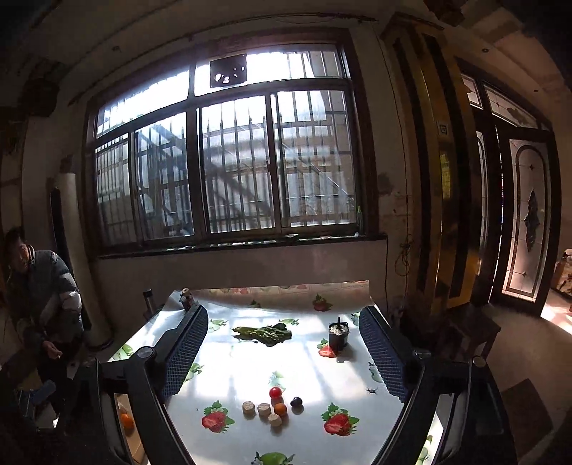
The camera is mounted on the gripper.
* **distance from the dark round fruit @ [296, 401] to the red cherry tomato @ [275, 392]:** 0.05 m
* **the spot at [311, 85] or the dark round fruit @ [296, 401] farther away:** The spot at [311, 85]
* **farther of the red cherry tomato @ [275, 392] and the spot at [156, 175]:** The spot at [156, 175]
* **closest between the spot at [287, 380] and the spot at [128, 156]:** The spot at [287, 380]
